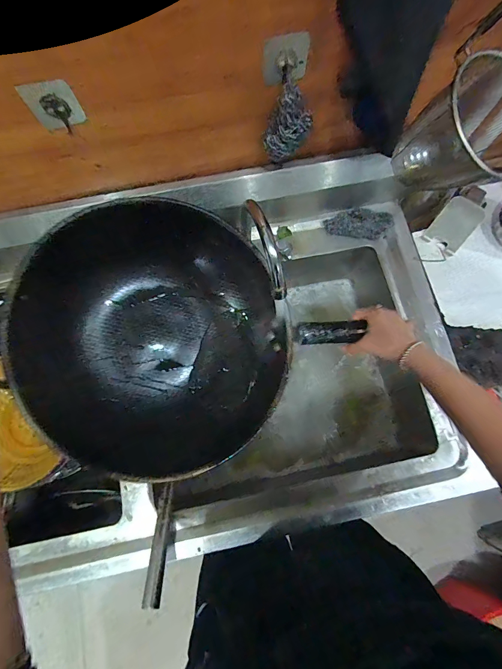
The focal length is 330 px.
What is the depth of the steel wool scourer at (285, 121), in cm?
46.4
